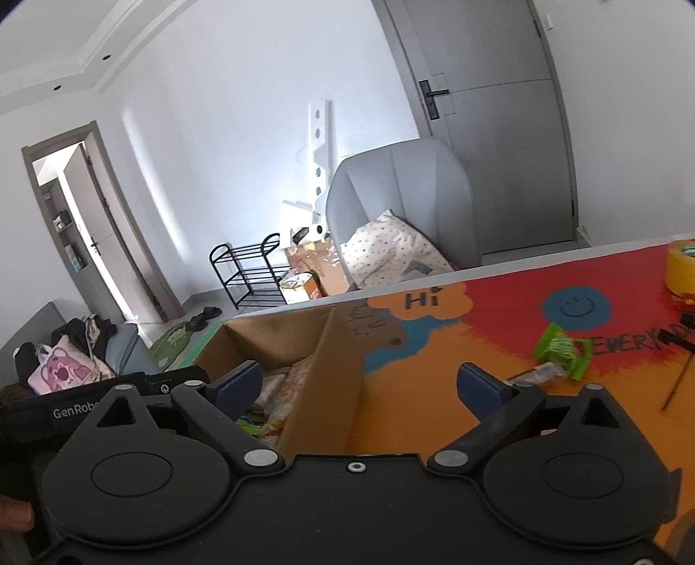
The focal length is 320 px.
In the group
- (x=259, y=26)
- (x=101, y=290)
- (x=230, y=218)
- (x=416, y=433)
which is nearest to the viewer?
(x=416, y=433)

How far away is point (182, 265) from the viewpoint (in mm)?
2650

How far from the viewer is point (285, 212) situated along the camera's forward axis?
73.54 inches

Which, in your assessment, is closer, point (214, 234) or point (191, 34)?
point (191, 34)

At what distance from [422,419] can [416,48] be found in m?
1.807

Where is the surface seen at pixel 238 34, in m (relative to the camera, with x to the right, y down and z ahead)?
(-0.764, -1.617, 1.501)

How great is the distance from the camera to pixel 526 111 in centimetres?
141.5

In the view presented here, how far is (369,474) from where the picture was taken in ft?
0.175

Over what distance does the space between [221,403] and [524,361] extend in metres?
0.302

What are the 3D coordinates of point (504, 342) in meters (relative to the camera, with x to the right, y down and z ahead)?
(0.166, 0.062, 0.335)

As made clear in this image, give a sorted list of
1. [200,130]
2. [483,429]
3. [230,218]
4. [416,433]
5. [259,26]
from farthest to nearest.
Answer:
[230,218] → [200,130] → [259,26] → [416,433] → [483,429]

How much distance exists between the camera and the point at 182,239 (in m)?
2.494

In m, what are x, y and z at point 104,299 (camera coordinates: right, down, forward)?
(-3.006, 0.151, 2.990)

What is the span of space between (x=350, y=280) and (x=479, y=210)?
3.759 feet

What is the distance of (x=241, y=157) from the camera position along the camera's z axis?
6.463ft

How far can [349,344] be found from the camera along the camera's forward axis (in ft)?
1.050

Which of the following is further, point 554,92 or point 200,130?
point 200,130

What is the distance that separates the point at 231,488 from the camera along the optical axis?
0.154 ft

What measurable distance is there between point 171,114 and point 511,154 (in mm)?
2353

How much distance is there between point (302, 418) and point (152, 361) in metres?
1.691

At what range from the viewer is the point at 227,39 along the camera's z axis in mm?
1531

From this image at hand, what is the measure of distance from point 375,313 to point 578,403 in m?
0.410

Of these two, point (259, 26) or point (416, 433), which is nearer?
point (416, 433)
